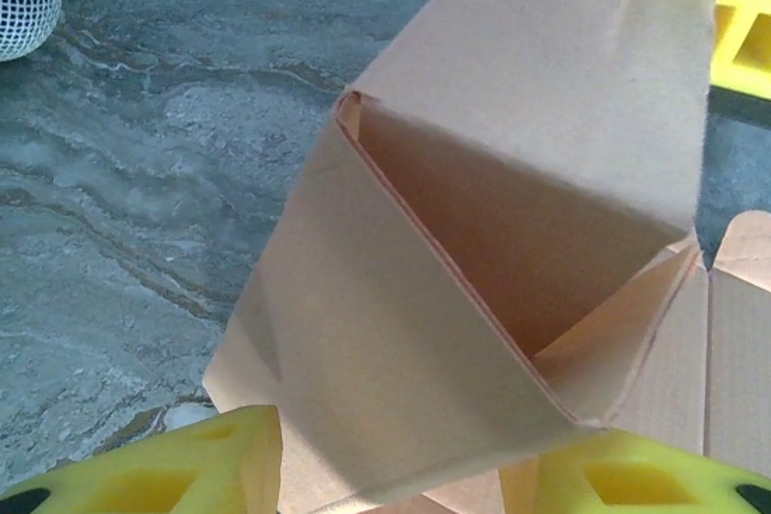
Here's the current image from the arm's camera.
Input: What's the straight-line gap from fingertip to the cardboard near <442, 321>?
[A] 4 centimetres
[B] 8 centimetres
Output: A
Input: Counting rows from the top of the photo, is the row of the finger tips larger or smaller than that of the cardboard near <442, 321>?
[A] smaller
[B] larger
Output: B
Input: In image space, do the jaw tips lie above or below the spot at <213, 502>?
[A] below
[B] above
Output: B
